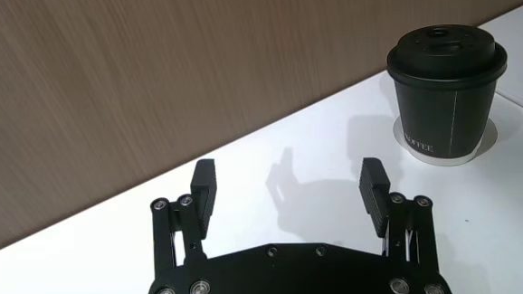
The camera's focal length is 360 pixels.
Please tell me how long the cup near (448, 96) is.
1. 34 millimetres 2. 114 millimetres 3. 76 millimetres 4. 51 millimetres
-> 2
